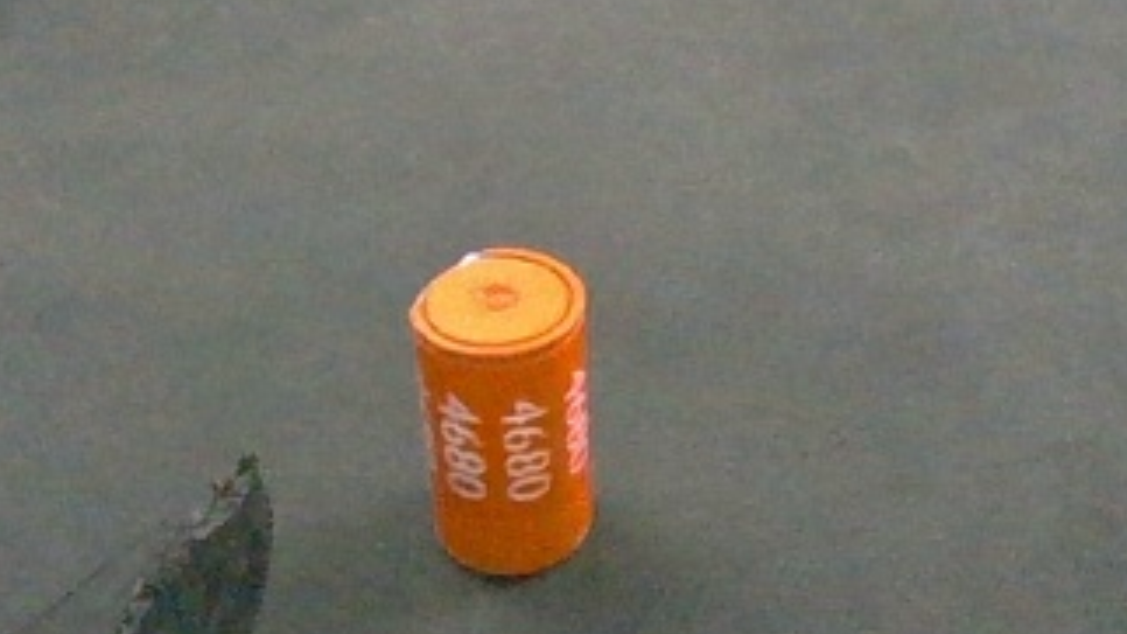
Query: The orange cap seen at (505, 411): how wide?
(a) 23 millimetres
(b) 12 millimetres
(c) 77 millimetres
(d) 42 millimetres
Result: d
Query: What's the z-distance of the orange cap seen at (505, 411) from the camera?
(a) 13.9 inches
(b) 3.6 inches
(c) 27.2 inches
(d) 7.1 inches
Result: a
